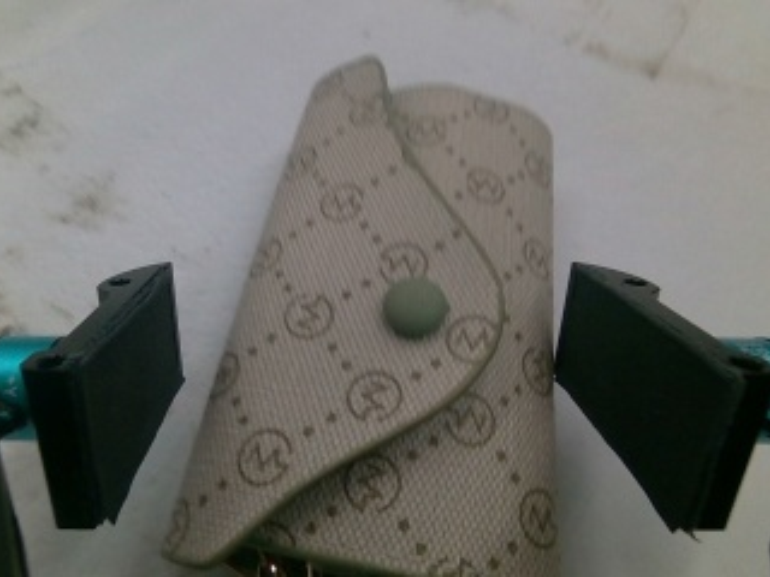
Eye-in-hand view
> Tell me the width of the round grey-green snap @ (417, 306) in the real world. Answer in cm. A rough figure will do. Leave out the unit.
1
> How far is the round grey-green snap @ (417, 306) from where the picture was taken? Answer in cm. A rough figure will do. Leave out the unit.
9
